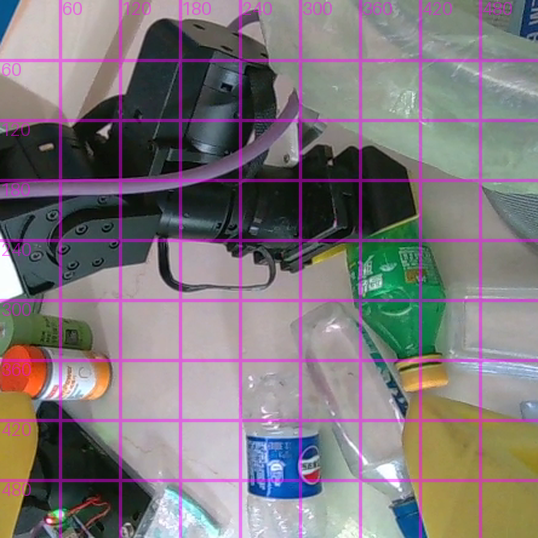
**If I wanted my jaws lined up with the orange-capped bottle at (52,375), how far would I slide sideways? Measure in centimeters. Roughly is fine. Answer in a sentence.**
For the fingers to line up with the orange-capped bottle at (52,375), the hand should shift 16 cm left.

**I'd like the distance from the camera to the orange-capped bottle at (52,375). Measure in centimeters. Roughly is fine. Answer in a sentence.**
The picture puts the orange-capped bottle at (52,375) at a depth of 46 cm.

